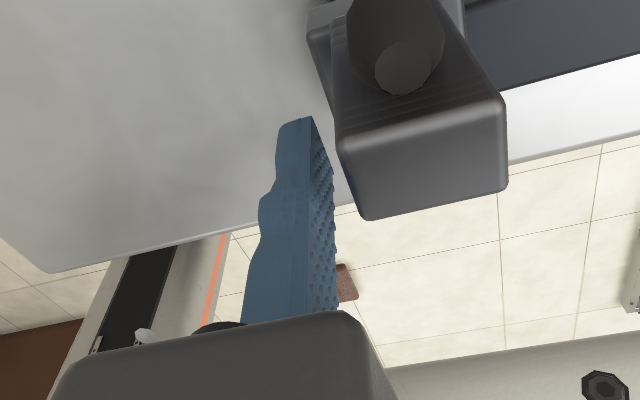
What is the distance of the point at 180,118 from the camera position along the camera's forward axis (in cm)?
22.7

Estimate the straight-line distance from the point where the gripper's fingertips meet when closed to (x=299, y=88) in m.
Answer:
0.090

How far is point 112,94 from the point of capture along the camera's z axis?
8.57 inches

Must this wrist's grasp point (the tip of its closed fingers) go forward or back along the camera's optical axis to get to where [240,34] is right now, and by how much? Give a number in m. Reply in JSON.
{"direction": "forward", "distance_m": 0.061}

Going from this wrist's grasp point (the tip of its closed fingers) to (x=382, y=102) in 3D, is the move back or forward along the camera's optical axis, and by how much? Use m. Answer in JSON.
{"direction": "back", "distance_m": 0.041}

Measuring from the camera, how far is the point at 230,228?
286 millimetres

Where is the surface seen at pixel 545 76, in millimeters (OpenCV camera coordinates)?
(102, -56, 190)

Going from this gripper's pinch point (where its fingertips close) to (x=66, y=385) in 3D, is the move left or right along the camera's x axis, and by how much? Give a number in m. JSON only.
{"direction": "left", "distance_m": 0.026}

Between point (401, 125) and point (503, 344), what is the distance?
2.219 meters

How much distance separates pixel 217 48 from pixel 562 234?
1.588 meters

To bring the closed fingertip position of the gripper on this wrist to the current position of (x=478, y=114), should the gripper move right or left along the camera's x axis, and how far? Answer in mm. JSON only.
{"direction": "right", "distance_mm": 30}

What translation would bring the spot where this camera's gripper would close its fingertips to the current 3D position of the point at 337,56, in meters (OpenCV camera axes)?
(0.003, -0.022, -0.015)

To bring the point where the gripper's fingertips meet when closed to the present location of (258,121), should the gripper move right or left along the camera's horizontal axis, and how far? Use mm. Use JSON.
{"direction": "left", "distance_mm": 35}

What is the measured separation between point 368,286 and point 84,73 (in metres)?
1.574

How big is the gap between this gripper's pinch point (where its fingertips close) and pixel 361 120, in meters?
0.044

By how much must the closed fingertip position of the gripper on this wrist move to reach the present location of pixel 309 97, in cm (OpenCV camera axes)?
(-0.7, -3.5, 8.3)

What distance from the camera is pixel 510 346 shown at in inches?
79.52

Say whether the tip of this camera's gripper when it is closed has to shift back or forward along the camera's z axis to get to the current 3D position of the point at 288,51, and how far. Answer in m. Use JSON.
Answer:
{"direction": "forward", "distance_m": 0.067}

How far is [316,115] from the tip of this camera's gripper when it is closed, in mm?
95

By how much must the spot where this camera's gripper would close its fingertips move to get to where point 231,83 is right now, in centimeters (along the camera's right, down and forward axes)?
(-4.7, -4.0, 7.8)
